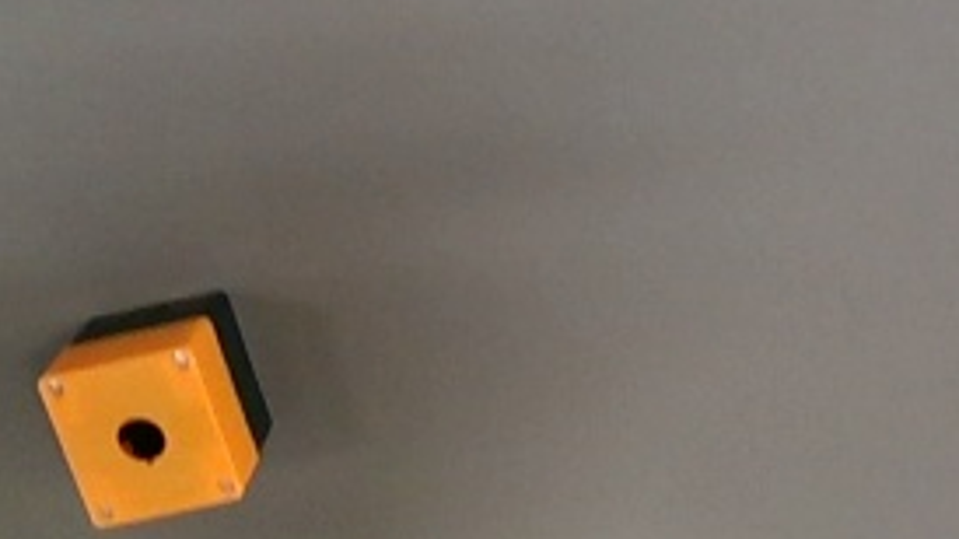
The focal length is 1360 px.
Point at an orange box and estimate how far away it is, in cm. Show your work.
Pixel: (155, 397)
Edge pixels: (124, 313), (189, 509)
Size in the image = √((189 − 124)² + (509 − 313)²) = 206 px
True size ≈ 9.8 cm
Distance from the camera = focal length × true size / size in the image = 1360 × 9.8 / 206 = 64.7 cm
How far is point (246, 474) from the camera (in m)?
0.621
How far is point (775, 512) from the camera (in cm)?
69.5
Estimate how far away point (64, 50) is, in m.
0.616
